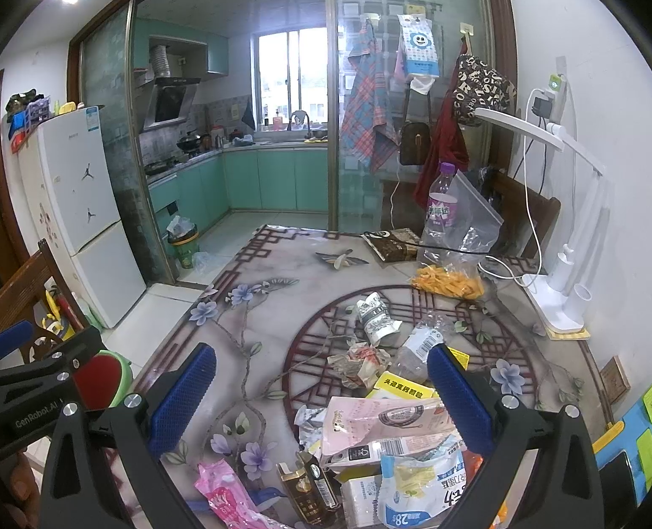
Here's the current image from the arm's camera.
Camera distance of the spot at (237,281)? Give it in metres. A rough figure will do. 0.55 m
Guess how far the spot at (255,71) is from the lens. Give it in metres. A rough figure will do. 2.46 m
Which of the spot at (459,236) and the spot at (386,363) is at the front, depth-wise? The spot at (386,363)
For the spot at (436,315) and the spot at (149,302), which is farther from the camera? The spot at (149,302)
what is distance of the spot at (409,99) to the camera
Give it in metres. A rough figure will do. 0.85 m
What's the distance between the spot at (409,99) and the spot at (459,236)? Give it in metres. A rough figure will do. 0.70 m
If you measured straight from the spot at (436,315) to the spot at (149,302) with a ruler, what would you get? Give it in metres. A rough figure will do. 1.87 m
